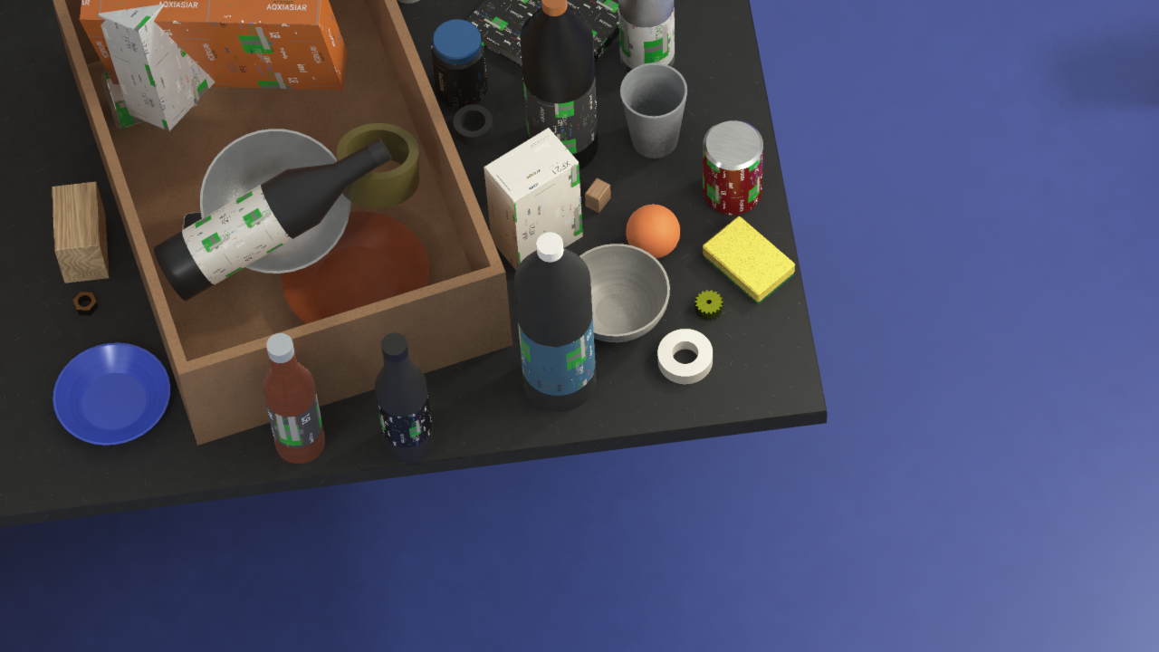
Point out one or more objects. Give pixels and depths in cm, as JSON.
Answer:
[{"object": "jar", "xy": [459, 63], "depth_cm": 419.7}, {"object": "block", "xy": [598, 195], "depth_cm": 417.2}]

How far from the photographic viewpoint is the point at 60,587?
482.2 cm

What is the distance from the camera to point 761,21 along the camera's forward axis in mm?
5293

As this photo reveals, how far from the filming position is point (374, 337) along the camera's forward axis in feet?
13.048

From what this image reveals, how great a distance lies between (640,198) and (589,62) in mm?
226

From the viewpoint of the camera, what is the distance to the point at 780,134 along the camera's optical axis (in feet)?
17.003

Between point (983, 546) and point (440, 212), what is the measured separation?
3.509 feet

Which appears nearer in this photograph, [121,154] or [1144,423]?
[121,154]

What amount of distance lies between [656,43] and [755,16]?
3.563ft

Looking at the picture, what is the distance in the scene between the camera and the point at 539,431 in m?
4.039

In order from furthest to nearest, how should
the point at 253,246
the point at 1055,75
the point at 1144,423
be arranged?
the point at 1055,75 > the point at 1144,423 > the point at 253,246

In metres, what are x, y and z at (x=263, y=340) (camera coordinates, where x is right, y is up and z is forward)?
(-0.368, -0.017, 3.918)

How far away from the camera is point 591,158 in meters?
4.232

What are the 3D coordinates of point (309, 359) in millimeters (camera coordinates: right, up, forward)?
(-319, -40, 3969)

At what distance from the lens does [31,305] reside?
4.152 meters

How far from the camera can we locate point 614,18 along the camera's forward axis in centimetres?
432.2

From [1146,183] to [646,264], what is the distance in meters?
1.280

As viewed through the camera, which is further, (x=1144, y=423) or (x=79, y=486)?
(x=1144, y=423)
